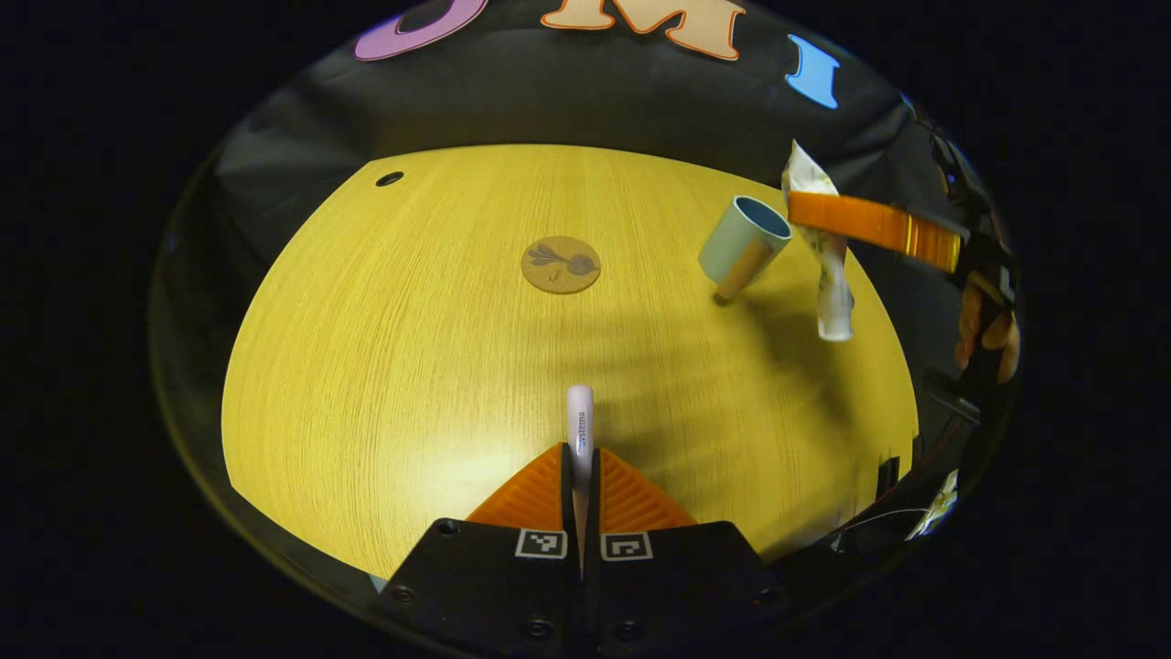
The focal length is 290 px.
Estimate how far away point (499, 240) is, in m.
0.296
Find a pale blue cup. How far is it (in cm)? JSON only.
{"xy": [743, 240], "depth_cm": 24.1}
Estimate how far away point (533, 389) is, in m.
0.220
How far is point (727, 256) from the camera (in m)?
0.267
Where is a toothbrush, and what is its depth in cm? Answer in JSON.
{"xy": [580, 428], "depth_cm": 14.1}
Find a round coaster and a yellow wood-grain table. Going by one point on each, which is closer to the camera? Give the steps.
Round coaster: pixel (561, 265), depth ~ 28.3 cm
Yellow wood-grain table: pixel (383, 365), depth ~ 20.9 cm
Comparison: 20.9 < 28.3
Closer: yellow wood-grain table
